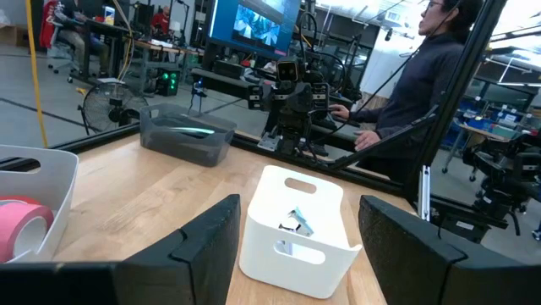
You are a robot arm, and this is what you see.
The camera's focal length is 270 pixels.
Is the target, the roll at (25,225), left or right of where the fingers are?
Left
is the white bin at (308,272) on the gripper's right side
Yes
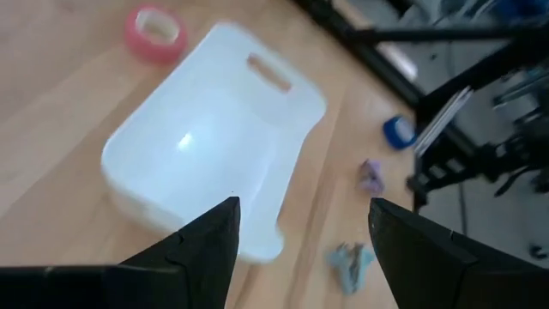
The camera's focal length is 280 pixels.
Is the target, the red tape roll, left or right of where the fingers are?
Left
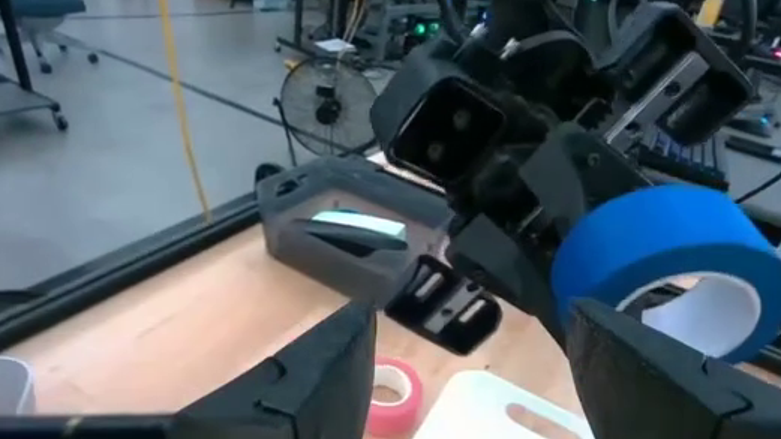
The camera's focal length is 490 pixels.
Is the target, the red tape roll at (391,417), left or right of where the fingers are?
Left
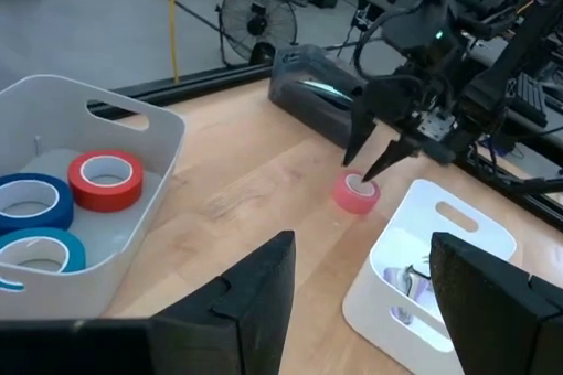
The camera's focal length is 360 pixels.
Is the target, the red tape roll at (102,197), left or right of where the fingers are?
Left
